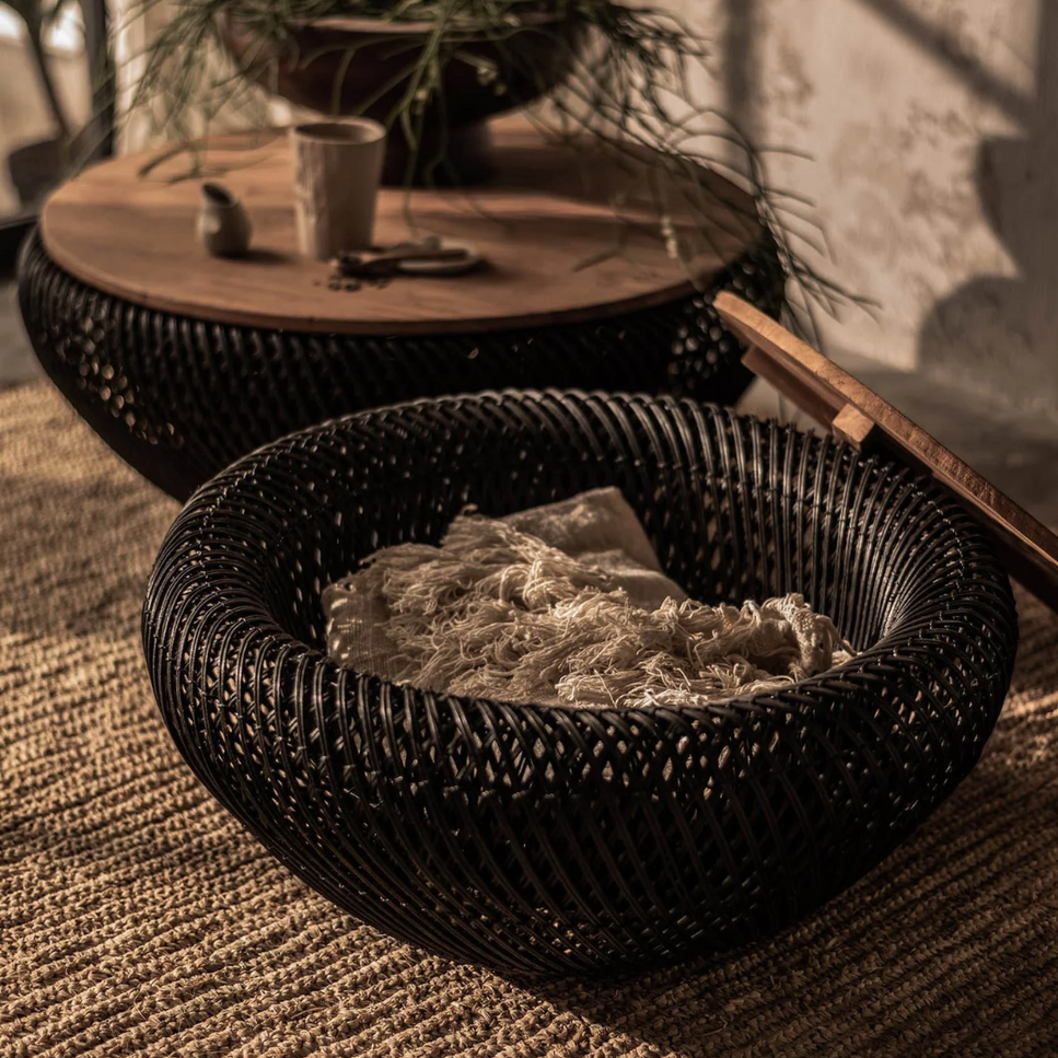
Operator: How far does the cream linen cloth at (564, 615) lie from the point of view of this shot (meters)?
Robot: ~1.751 m
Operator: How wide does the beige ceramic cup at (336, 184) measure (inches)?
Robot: ~3.3 in
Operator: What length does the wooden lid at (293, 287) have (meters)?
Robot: ~0.732 m
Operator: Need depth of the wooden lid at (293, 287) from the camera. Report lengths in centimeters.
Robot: ~206.6 cm
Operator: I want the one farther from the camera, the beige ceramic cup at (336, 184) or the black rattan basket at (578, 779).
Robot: the beige ceramic cup
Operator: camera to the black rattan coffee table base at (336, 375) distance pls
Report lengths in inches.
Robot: ~79.1 in
